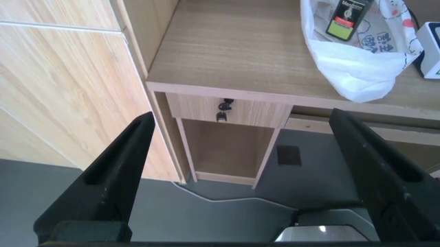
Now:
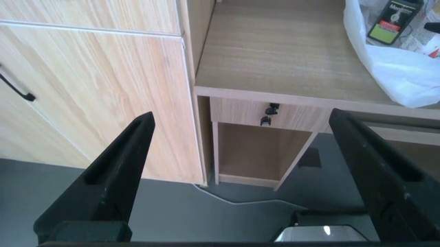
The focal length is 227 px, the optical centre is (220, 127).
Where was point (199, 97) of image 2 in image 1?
[155, 93]
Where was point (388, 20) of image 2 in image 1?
[342, 17]
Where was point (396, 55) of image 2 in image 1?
[338, 50]
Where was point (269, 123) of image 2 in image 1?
[225, 119]
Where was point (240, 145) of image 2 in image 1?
[219, 143]
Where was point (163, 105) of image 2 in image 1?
[122, 101]
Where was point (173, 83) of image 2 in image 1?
[126, 78]
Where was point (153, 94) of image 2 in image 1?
[109, 90]
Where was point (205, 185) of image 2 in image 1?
[184, 183]
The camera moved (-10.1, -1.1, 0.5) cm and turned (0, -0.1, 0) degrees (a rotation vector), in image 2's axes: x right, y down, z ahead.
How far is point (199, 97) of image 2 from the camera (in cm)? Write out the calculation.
Match in image 1: (155, 93)
Lens distortion: small
Without the rotation = (155, 93) rotated by (0, 0.1, 0) degrees = (155, 93)
Parallax in x = 155 − 199 = -44 px
Pixels from centre = 155 − 220 = -65 px
Depth = (focal length × move right − pixels from centre × move ahead) ÷ parallax = (227 × (-10.1) − (-65) × 0.5) ÷ (-44) = (-2292.7 − (-32.5)) ÷ (-44) = -2260.2 ÷ (-44) = 51.4 cm
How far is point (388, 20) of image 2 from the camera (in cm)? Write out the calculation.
Match in image 1: (342, 17)
Lens distortion: small
Without the rotation = (342, 17) rotated by (0, 0.1, 0) degrees = (343, 17)
Parallax in x = 343 − 388 = -45 px
Pixels from centre = 343 − 220 = 123 px
Depth = (focal length × move right − pixels from centre × move ahead) ÷ parallax = (227 × (-10.1) − 123 × 0.5) ÷ (-45) = (-2292.7 − 61.5) ÷ (-45) = -2354.2 ÷ (-45) = 52.3 cm
